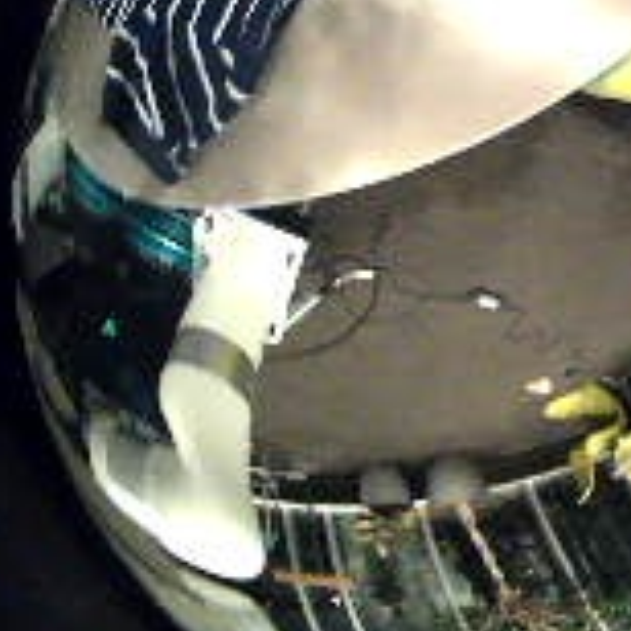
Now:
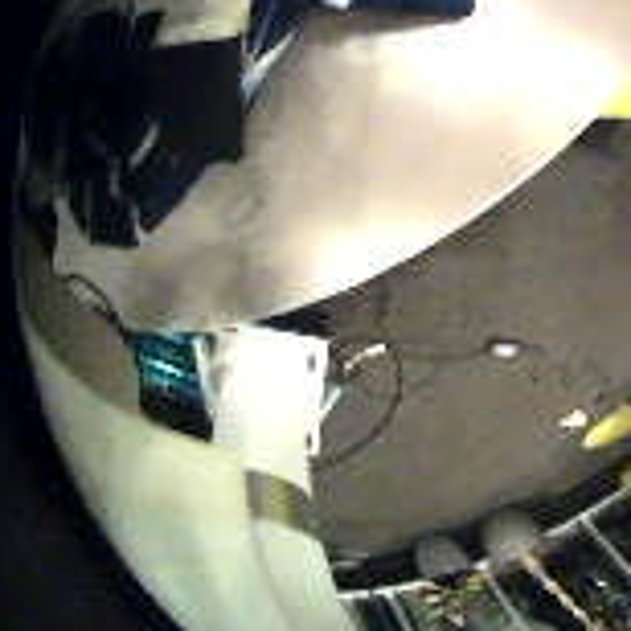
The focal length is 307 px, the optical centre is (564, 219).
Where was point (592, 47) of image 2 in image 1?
[584, 23]
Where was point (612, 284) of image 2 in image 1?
[606, 265]
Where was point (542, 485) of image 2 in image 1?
[496, 441]
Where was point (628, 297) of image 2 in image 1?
[619, 282]
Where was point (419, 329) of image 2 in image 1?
[410, 263]
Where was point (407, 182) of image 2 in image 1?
[389, 114]
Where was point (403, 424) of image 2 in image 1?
[375, 348]
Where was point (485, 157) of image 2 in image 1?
[461, 106]
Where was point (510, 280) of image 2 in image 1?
[506, 237]
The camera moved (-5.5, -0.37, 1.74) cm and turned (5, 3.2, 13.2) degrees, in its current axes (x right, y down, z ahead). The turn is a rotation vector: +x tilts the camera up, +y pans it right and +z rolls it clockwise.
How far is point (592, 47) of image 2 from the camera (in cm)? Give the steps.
Match in image 1: (584, 23)
Lens distortion: too large to triangulate
Estimated depth ≈ 23.0 cm
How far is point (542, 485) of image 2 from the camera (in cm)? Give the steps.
Match in image 1: (496, 441)
Lens distortion: too large to triangulate
Estimated depth ≈ 208.6 cm
